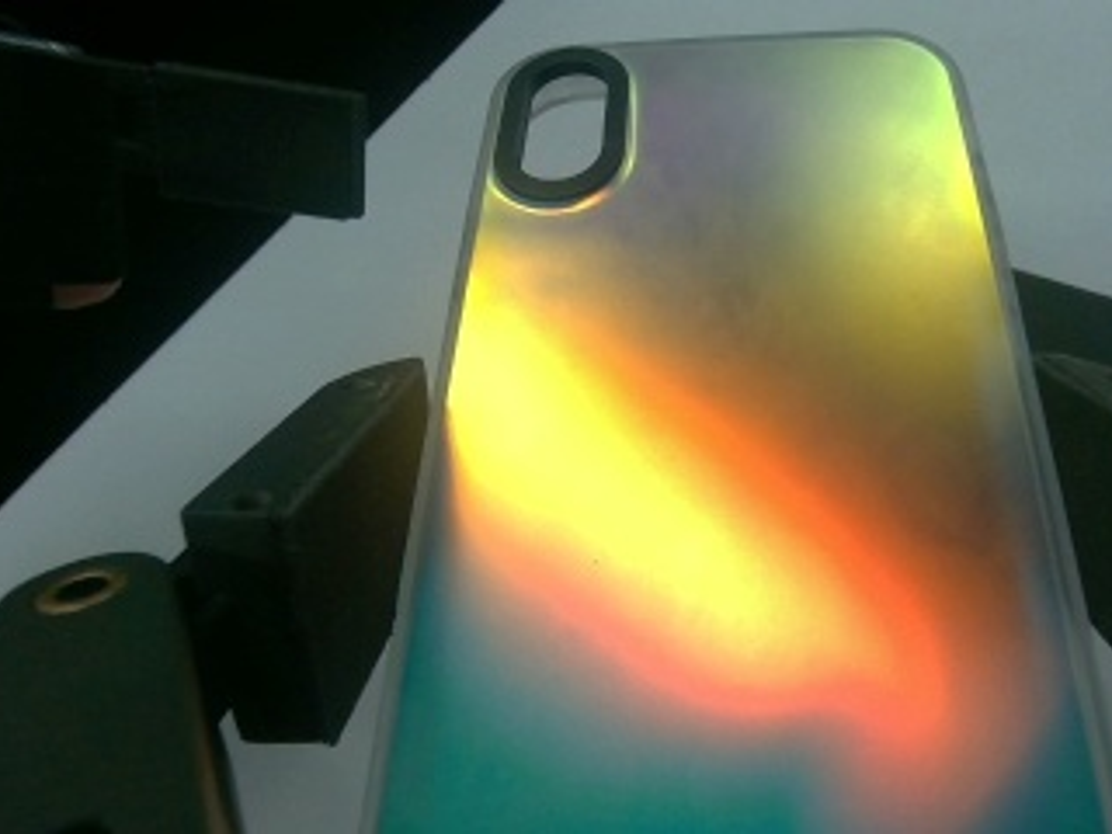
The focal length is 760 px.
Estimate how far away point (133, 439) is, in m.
0.34
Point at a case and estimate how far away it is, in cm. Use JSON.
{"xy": [717, 453], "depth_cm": 7.7}
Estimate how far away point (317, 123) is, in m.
0.14
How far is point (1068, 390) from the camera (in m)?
0.09
